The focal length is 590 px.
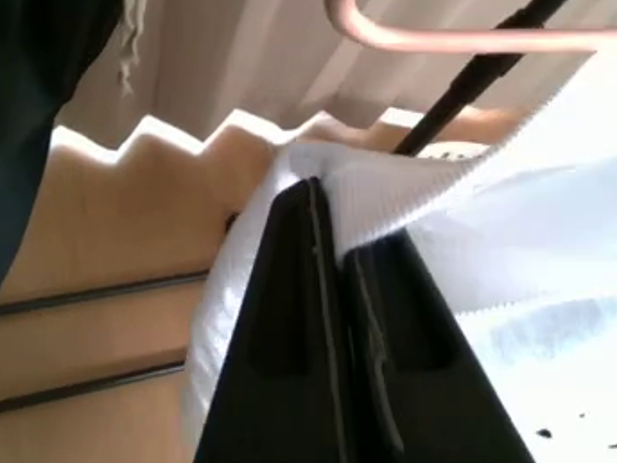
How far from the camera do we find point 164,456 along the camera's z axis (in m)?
0.99

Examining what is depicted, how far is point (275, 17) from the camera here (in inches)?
37.81

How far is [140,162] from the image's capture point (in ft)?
3.92

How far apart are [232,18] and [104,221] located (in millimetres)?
465

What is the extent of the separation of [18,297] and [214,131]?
51.5cm

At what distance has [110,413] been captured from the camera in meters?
0.99

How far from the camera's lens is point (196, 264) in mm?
1139

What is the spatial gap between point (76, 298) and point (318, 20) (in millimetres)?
656

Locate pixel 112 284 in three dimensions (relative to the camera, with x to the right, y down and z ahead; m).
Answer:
(-0.370, 0.099, 1.069)

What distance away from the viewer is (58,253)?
1.06 meters

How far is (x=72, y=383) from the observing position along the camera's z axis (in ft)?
3.22

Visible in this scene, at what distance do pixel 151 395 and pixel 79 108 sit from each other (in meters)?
0.55

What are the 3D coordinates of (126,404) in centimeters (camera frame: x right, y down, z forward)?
(-32.3, 30.6, 100.8)

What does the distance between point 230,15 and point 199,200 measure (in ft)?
1.33

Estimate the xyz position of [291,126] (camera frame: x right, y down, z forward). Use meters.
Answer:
(-0.039, -0.233, 1.272)

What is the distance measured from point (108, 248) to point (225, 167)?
1.015 ft

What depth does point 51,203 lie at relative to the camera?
1.10m

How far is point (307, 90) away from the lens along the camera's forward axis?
116.6cm
